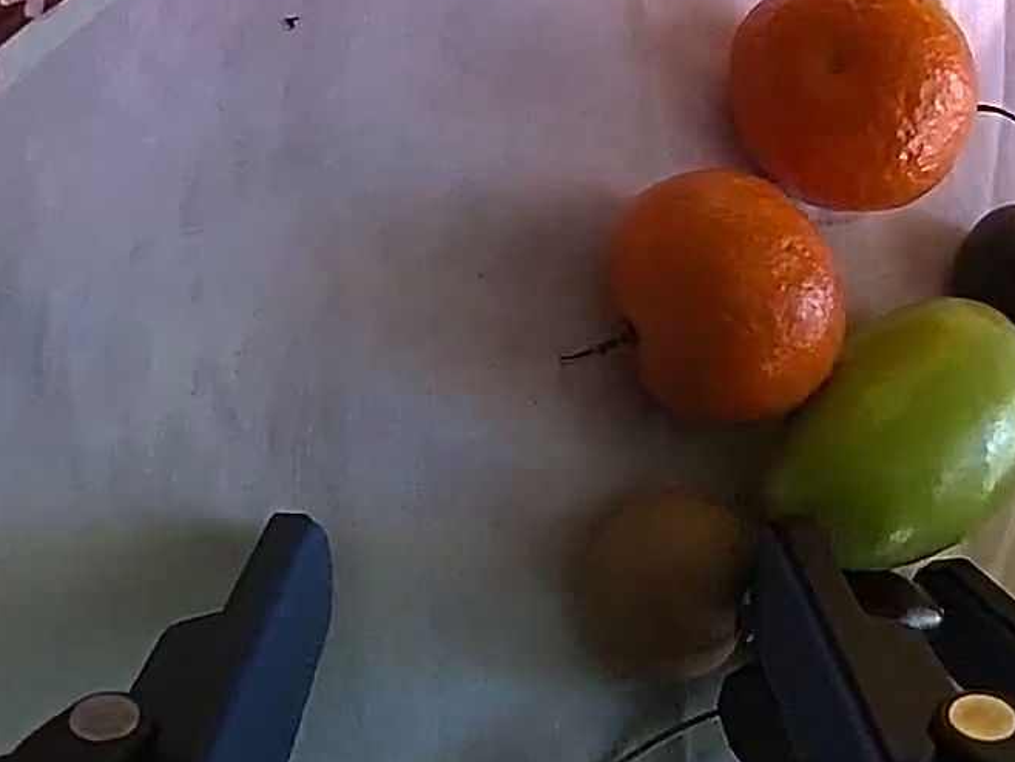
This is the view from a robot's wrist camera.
- Suppose the green fruit @ (918, 435) and the small round brown fruit @ (660, 568) swapped spots. In the image, which side of the small round brown fruit @ (660, 568) would the green fruit @ (918, 435) then be on: left or right?
- Left
- If the soft lilac cloth @ (53, 67) is the target, which direction of camera turn would worsen the aim, right or left?
- Right
- Which way should I push the small round brown fruit @ (660, 568) to get it closer to the green fruit @ (918, 435): left or right, from the camera's view?
- Right
